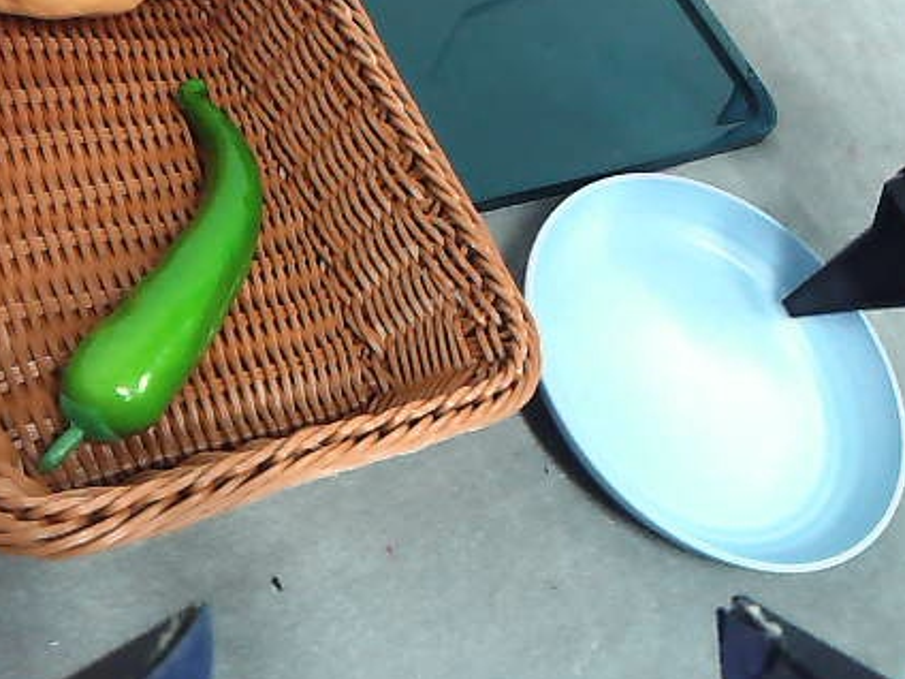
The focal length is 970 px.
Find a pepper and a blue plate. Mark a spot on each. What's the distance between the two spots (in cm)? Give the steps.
Pepper: at (124, 372), depth ≈ 28.7 cm
Blue plate: at (741, 425), depth ≈ 44.1 cm
Difference in the image plane ≈ 22.6 cm
Depth difference = 44.1 - 28.7 = 15.4 cm
Total distance = √(difference in the image plane² + depth difference²) = √(22.6² + 15.4²) = 27.3 cm
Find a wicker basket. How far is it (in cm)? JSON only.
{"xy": [376, 340], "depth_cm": 36.5}
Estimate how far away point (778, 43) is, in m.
0.603
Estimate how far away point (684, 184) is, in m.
0.464
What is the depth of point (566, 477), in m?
0.391
